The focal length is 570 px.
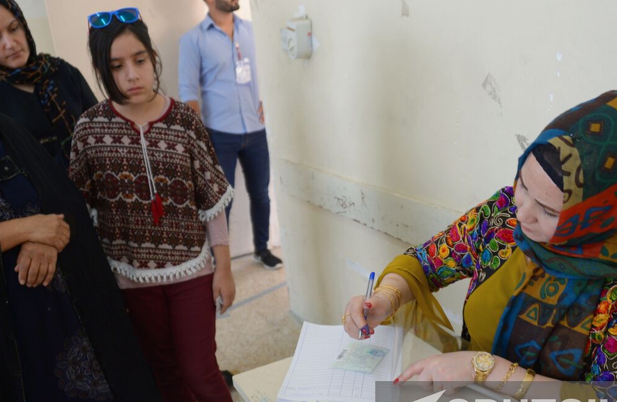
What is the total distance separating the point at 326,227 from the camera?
2499 millimetres

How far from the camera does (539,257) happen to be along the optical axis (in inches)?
42.4

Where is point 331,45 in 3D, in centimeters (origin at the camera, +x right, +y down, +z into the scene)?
(9, -57, 213)

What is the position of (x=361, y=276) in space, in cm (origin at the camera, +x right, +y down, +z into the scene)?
(22, 31, 233)

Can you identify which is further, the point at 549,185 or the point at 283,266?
the point at 283,266

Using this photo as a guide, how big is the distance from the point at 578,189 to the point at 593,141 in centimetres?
9

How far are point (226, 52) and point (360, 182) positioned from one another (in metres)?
1.52

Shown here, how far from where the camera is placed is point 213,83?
332cm

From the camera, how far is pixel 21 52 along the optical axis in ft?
6.51

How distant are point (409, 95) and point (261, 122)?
69.5 inches

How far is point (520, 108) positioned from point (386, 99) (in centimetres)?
57

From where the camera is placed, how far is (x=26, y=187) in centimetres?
156

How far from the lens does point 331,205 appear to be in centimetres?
237

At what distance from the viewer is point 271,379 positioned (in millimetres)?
1206

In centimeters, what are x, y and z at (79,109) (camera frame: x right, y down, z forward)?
(-82, -33, 212)

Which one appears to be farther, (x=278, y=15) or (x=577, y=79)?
(x=278, y=15)

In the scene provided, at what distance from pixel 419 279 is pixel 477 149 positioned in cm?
44

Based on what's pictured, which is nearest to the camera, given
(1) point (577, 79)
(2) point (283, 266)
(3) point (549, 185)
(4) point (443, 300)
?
(3) point (549, 185)

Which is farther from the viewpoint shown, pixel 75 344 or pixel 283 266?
pixel 283 266

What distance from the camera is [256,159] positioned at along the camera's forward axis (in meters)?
3.53

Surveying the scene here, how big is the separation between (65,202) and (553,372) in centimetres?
130

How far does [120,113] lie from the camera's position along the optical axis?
166cm

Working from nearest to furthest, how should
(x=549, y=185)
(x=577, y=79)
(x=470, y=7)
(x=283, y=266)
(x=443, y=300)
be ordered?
(x=549, y=185) → (x=577, y=79) → (x=470, y=7) → (x=443, y=300) → (x=283, y=266)
